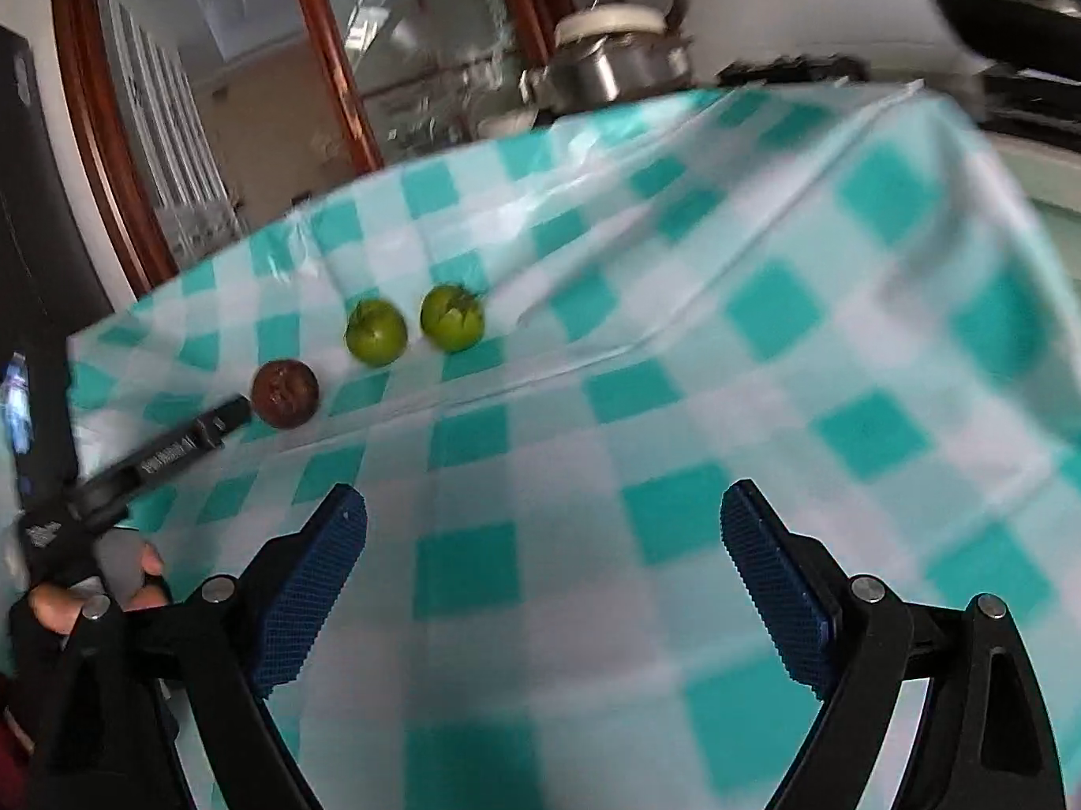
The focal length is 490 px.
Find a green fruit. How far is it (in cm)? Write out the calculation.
Pixel: (378, 329)
Edge pixels: (376, 299), (376, 366)
Span in the image = 366 - 299 = 67 px
Real span ≈ 6.5 cm
Distance = focal length × real span / span in the image = 490 × 6.5 / 67 = 47.5 cm
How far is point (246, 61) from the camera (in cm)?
294.1
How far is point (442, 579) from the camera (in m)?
0.226
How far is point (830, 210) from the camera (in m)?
0.268
